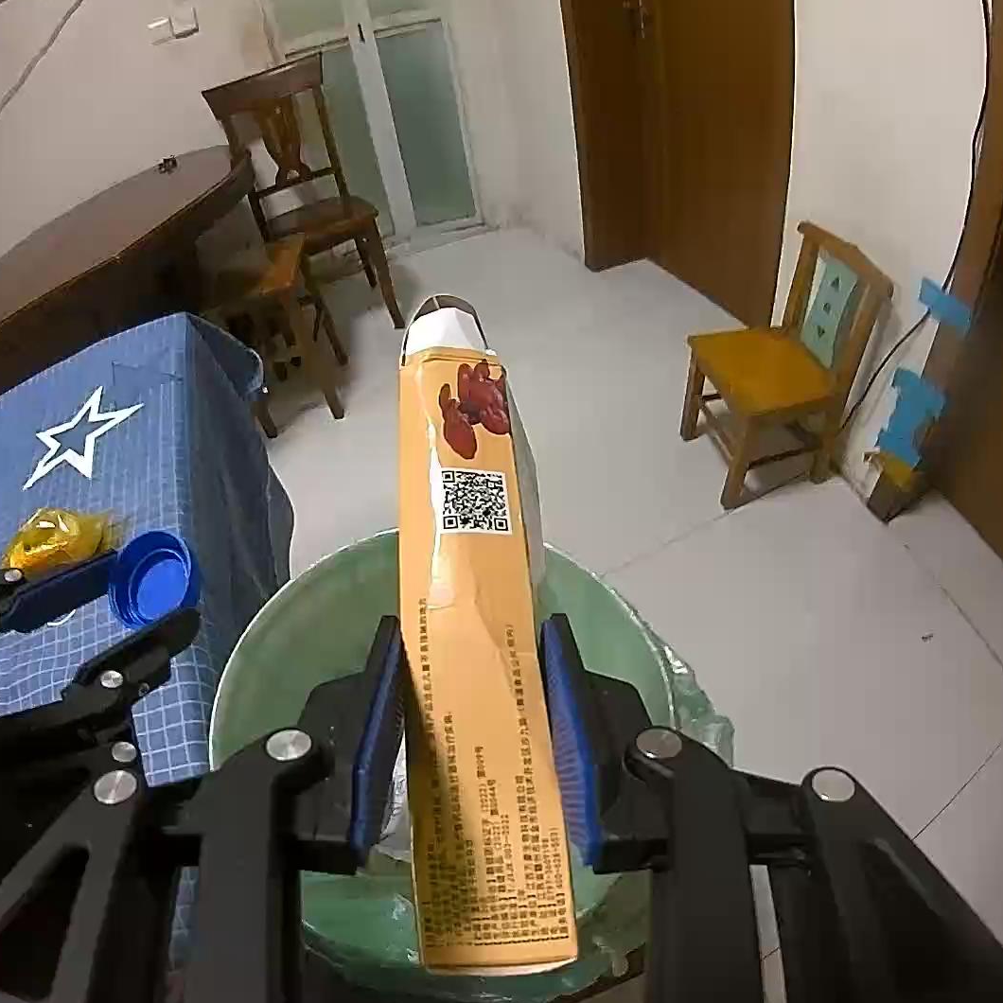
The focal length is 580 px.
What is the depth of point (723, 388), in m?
1.008
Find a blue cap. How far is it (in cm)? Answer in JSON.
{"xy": [152, 582], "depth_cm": 19.2}
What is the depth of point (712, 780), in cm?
6.7
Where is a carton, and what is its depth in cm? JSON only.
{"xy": [483, 796], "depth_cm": 9.5}
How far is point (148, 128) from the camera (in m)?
1.442
